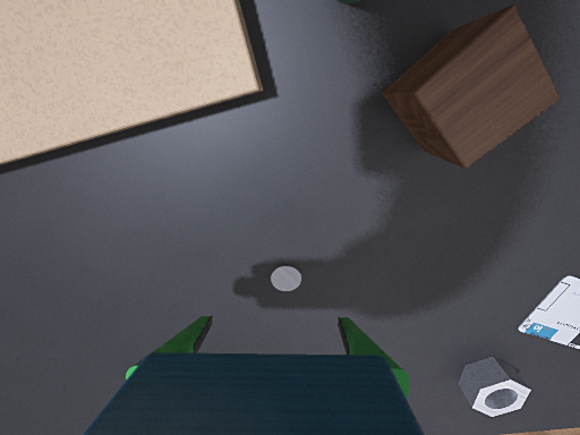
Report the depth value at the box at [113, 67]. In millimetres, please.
Roughly 119 mm.
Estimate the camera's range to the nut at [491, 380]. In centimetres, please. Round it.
About 21 cm from the camera.
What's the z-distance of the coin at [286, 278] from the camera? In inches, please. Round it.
It's 7 in away.
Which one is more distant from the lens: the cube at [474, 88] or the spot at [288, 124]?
The spot at [288, 124], I'd say.
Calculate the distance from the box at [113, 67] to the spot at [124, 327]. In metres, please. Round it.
Roughly 0.18 m in a straight line.
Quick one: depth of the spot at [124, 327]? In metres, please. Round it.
That's 0.21 m.
